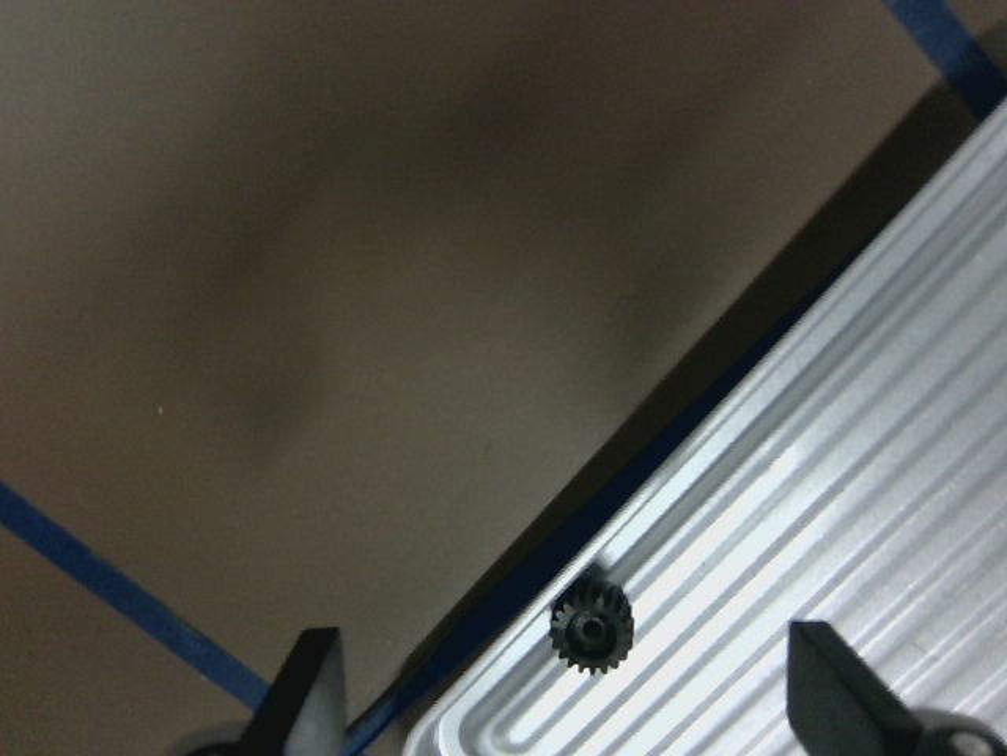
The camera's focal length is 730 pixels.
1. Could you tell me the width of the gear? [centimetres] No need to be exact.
2
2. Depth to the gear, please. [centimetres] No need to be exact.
19
